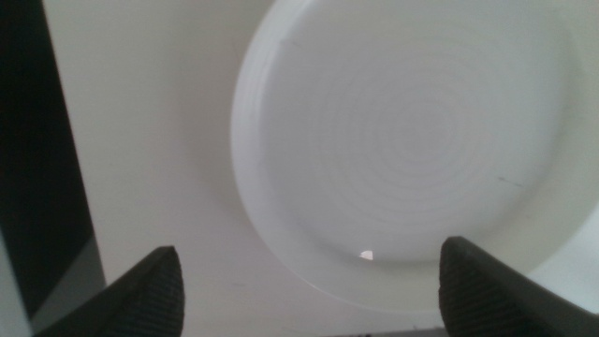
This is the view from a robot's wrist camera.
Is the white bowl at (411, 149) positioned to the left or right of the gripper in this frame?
right

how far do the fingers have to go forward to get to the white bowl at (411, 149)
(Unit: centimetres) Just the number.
10.2

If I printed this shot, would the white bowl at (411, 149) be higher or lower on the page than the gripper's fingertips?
higher

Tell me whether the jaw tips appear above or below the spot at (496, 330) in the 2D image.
above

